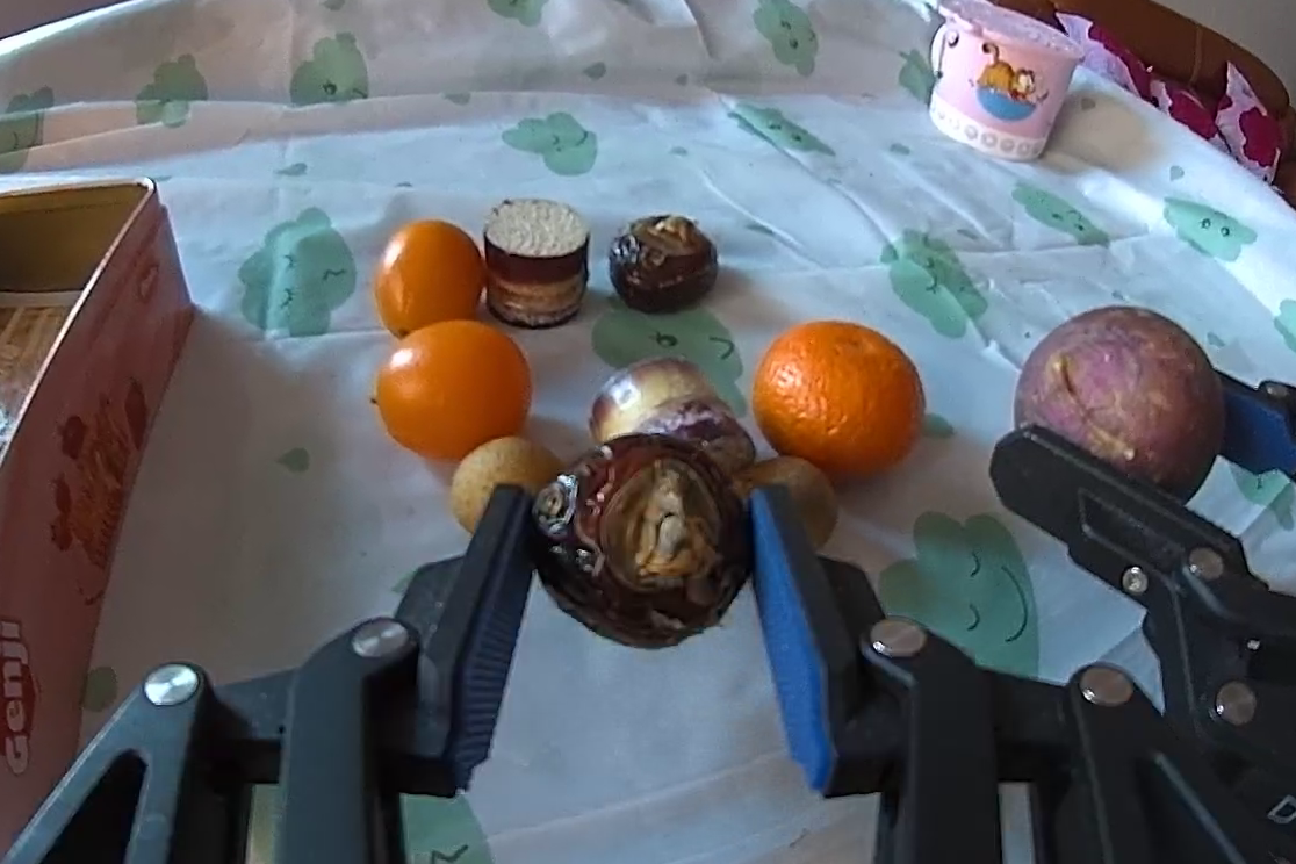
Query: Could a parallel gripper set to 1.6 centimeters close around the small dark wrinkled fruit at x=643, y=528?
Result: no
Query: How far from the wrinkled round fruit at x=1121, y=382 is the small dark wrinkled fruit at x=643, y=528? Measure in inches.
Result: 3.5 inches
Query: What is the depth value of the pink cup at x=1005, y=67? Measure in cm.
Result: 37.3 centimeters
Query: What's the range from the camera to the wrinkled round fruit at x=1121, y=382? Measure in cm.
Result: 10.7 centimeters
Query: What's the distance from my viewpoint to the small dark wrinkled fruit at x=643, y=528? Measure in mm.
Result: 104 millimeters
